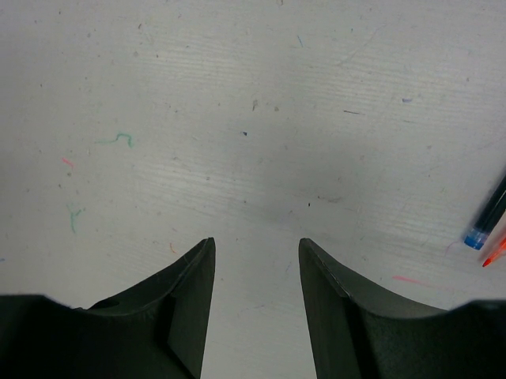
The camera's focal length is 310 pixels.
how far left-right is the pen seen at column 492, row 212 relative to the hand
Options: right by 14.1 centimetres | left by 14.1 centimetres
right by 14.1 centimetres

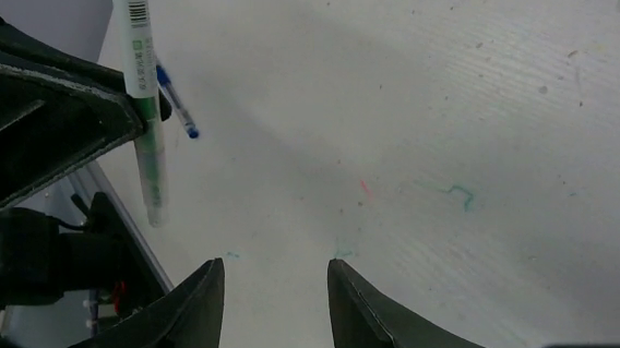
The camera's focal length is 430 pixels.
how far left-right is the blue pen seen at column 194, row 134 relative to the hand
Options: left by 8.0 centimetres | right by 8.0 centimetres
left by 8.0 centimetres

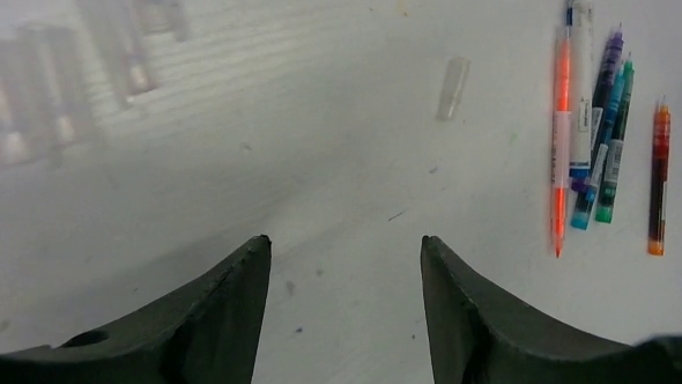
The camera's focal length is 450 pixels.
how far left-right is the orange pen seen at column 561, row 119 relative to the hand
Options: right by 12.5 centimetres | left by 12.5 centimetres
right by 12.5 centimetres

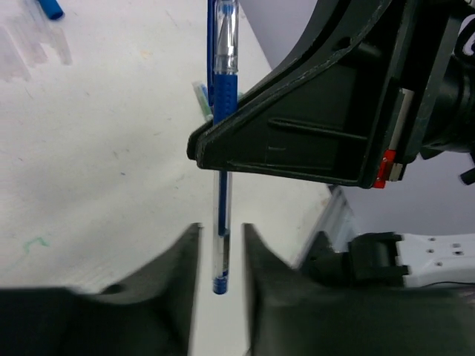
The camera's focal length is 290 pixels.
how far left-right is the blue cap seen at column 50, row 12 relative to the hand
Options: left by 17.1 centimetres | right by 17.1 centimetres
left by 17.1 centimetres

